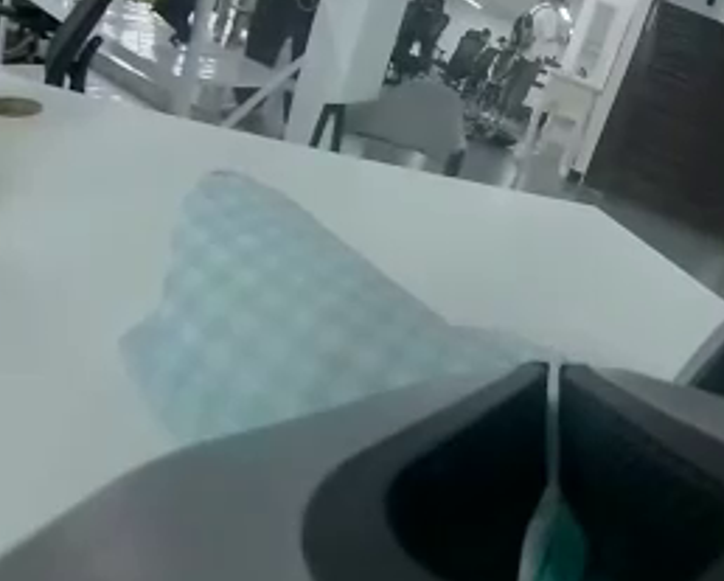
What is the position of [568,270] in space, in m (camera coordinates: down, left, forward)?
(-0.011, -0.186, 0.366)

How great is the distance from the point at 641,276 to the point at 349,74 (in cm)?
133.9

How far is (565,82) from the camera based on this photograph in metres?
2.656

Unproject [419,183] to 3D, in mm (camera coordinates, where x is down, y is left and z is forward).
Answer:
(-122, -62, 489)

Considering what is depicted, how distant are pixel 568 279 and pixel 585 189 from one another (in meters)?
3.024

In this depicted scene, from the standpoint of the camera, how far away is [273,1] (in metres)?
1.688

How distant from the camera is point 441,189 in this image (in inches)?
19.13

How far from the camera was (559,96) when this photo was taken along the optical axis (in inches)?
107.93

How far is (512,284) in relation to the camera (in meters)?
0.327

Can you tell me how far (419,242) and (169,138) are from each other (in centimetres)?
26.1

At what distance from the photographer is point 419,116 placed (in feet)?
4.842

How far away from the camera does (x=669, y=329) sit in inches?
11.80

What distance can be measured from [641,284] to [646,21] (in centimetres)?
310.7

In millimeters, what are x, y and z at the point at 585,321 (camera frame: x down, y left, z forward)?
(31, -162, 296)

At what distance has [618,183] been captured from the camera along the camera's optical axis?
9.700ft

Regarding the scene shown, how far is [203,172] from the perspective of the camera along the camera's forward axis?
0.371m
